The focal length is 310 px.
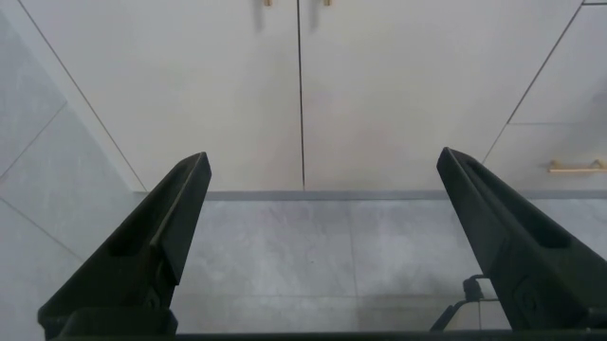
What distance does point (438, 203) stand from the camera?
0.890 meters

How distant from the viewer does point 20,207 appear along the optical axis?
0.450 metres

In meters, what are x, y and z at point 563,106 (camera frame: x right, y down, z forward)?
(0.497, -0.130, 0.580)

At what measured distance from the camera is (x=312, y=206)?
0.885 m

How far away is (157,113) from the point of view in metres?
0.574

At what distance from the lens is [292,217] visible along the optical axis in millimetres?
862

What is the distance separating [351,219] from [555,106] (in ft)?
1.681

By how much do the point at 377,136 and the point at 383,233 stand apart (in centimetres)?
31.2

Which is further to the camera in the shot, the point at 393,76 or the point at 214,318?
the point at 214,318

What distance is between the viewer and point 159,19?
0.441 meters

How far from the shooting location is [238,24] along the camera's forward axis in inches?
17.70

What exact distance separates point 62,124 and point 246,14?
0.382 meters

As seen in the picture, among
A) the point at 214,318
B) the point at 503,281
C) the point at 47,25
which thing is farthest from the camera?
the point at 214,318

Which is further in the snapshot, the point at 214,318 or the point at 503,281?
the point at 214,318

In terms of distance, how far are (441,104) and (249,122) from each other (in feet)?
1.195

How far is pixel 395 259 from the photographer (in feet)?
2.577

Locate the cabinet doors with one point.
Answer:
(379, 85)

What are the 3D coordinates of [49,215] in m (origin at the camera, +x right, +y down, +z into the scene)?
(-0.419, 0.068, 0.500)
